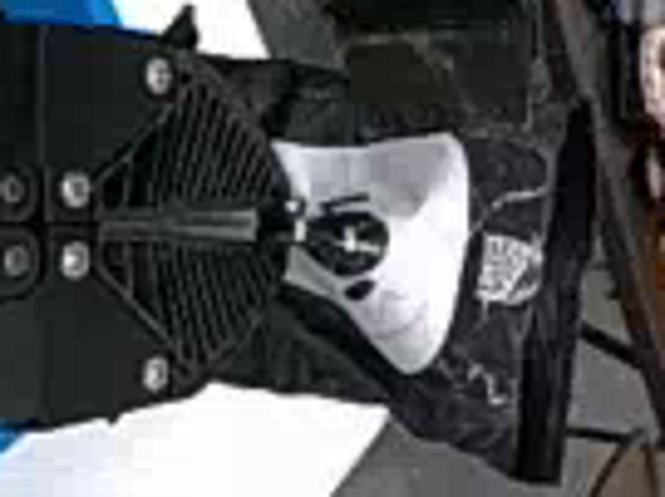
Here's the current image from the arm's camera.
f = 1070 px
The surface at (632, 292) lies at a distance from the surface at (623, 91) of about 0.24 meters.
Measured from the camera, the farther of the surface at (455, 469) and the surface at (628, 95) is the surface at (455, 469).
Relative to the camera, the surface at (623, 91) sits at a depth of 1.25 meters.
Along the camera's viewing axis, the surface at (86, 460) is 0.55 meters out.
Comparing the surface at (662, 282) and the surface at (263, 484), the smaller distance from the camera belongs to the surface at (263, 484).
